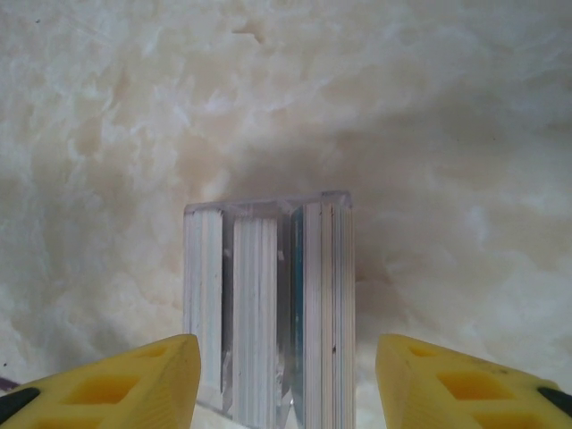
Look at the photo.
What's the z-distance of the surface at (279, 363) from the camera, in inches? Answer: 5.5
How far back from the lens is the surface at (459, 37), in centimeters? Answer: 17.4
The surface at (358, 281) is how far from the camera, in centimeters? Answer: 19.1
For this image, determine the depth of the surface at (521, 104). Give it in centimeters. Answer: 16.0
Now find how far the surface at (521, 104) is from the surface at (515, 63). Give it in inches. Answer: 0.8
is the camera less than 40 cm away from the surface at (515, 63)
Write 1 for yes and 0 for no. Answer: 1
